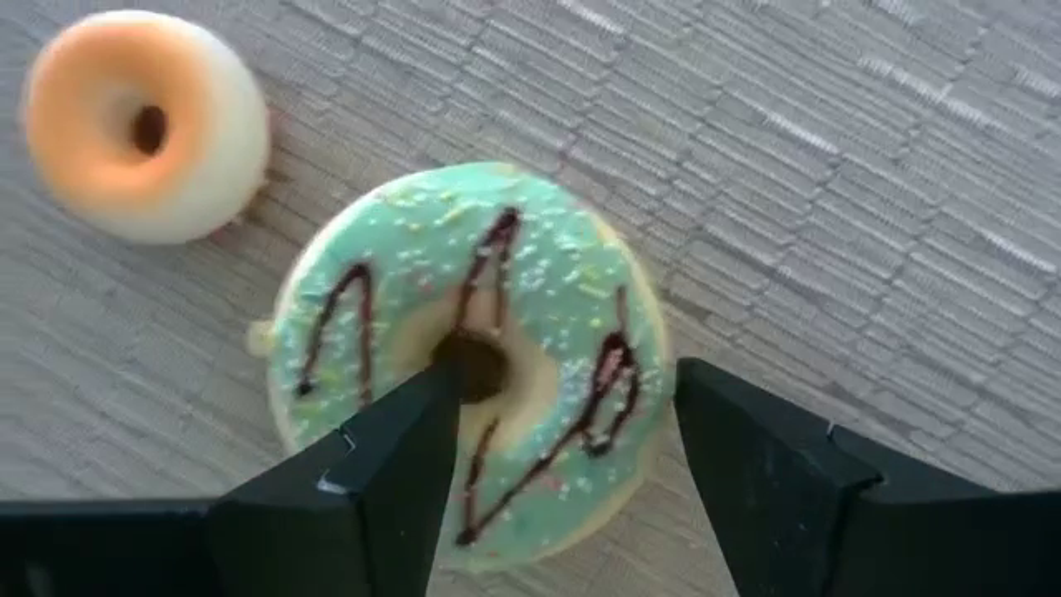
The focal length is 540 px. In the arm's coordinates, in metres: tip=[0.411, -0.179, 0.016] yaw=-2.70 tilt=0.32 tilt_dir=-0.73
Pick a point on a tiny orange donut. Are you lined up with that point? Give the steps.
Tiny orange donut: pixel (145, 113)
Going straight down, the gripper lands at: (578, 389)
Gap right in the image ≈ -0.094 m
Gap up in the image ≈ 0.058 m
Image right, in the arm's axes = (cos(yaw), sin(yaw)) = (cos(-2.70), sin(-2.70)) = (-0.904, -0.427)
Image up, in the arm's axes = (-sin(yaw), cos(yaw)) = (0.427, -0.904)
Move = gap right × image right + gap up × image up = -0.094 × (-0.904, -0.427) + 0.058 × (0.427, -0.904) = (0.110, -0.012) m
New position = tip + move = (0.411, -0.179) + (0.110, -0.012) = (0.521, -0.191) m
Distance to move = √(0.110² + (-0.012)²) = 0.111 m
Lined up (within 0.02 m)? 0.111 ≥ 0.02, so no
